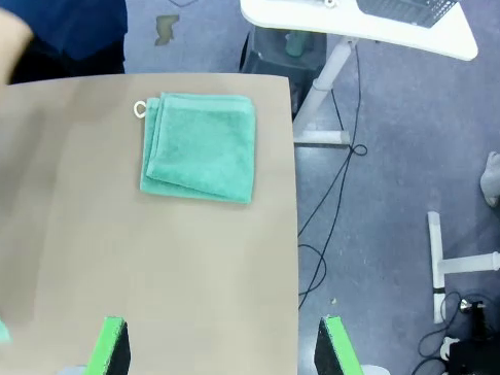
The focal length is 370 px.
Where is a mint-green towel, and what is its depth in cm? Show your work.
Location: (198, 155)
Edges: (144, 142), (254, 150)
Size in pixels = √((254 − 144)² + (150 − 142)²) = 110 px
Actual size ≈ 18.2 cm
Depth = focal length × actual size ÷ size in pixels = 370 × 18.2 ÷ 110 = 61.2 cm
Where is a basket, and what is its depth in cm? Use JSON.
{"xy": [418, 0], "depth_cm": 59.8}
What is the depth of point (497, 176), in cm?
140.4
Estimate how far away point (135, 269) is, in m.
0.58
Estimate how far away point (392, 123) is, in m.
1.58
